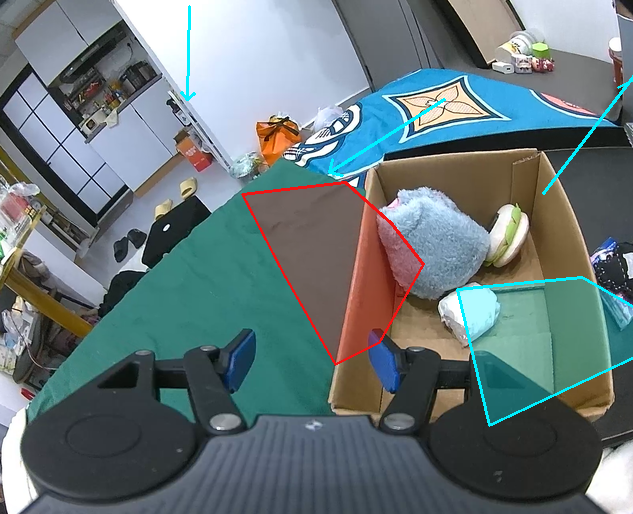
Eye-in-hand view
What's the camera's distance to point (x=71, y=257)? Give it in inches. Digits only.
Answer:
80.3
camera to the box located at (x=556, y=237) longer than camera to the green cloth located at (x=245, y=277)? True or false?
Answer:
False.
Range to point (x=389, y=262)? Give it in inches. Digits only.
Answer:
9.2
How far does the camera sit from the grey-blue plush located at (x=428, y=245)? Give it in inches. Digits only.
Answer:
7.6
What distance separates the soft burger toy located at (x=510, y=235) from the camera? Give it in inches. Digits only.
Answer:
7.5
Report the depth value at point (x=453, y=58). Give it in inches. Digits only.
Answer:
21.3
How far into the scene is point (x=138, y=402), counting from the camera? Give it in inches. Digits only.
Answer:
2.2
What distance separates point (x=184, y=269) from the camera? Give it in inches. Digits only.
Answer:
17.6
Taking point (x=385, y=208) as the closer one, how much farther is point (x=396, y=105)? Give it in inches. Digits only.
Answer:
10.6
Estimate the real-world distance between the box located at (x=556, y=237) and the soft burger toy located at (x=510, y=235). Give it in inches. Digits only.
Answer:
1.5
